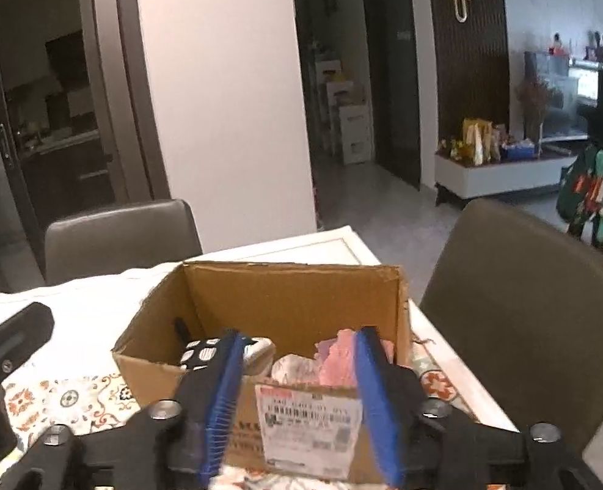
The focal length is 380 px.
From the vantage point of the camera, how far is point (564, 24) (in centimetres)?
216.8

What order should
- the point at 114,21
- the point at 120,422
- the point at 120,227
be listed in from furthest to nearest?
the point at 114,21, the point at 120,227, the point at 120,422

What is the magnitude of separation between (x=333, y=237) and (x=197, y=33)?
1.015 meters

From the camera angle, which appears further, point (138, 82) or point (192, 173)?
point (192, 173)

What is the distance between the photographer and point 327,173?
350.6cm

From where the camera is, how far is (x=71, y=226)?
70.4 cm

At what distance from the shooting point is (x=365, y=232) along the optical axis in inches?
94.51

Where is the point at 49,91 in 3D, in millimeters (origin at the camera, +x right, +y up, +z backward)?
(-2509, 1524, -2919)

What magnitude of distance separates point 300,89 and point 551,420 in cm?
136.7

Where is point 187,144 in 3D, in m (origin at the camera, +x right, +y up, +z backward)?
(-0.445, 0.391, -1.389)

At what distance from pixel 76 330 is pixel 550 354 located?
2.253ft

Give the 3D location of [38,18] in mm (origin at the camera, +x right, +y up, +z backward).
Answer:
(-2231, 1916, -2183)

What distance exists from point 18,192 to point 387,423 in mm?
1859

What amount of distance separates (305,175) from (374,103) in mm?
2182

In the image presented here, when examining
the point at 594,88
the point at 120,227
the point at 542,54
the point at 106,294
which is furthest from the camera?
the point at 594,88

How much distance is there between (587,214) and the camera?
1018 millimetres

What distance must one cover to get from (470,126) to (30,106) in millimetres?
3954

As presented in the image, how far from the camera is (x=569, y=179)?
1.039 m

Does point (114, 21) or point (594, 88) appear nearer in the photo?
point (114, 21)

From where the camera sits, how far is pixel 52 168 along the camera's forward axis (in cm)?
295.7

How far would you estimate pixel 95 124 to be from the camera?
306.7 centimetres

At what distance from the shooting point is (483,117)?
240.5 cm

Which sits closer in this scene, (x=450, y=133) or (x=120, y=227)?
(x=120, y=227)
